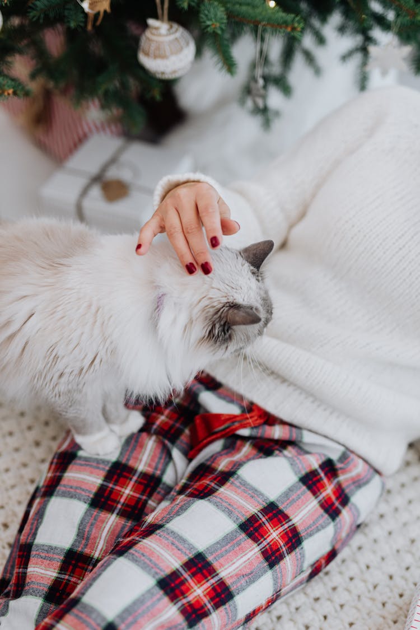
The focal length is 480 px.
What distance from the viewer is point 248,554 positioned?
2.47 feet

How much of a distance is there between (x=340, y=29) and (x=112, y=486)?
3.90ft

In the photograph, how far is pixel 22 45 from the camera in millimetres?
1156

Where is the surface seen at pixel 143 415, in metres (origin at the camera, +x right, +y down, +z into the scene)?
(-0.14, 0.21, 0.99)

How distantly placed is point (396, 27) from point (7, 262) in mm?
942

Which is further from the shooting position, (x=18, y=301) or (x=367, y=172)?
(x=367, y=172)

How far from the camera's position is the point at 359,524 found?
0.96 metres

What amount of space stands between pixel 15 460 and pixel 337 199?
88 centimetres

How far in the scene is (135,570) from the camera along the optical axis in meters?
0.68

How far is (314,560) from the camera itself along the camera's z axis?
0.83 meters

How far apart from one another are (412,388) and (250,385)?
32cm

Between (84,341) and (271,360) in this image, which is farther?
(271,360)

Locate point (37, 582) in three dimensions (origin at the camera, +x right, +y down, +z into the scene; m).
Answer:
(-0.28, 0.43, 0.77)

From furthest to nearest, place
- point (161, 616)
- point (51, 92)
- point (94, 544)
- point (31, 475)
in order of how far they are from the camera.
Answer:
point (51, 92) → point (31, 475) → point (94, 544) → point (161, 616)

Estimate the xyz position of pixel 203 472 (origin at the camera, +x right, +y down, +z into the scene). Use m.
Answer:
(-0.01, 0.28, 0.86)

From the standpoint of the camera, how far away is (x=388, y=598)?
87 centimetres

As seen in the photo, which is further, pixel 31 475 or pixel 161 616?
pixel 31 475

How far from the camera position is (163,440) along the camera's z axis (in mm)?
952

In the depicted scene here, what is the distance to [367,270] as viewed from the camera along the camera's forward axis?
3.00 feet

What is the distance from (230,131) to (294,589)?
1.44 m

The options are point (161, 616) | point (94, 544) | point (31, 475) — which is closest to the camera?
point (161, 616)

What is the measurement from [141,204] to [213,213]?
79 cm

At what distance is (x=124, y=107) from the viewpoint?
1.35 m
